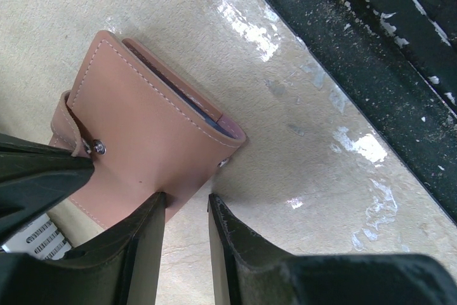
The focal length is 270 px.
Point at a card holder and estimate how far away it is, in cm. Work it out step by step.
Pixel: (135, 120)
Opposite edges: (70, 91), (192, 194)
Size in pixels = √((192 - 70)² + (194 - 91)²) = 160 px
True size ≈ 7.7 cm
Depth = focal length × true size / size in pixels = 270 × 7.7 / 160 = 13.0 cm
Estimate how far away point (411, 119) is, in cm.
11.9
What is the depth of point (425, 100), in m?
0.11
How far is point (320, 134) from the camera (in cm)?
11.8
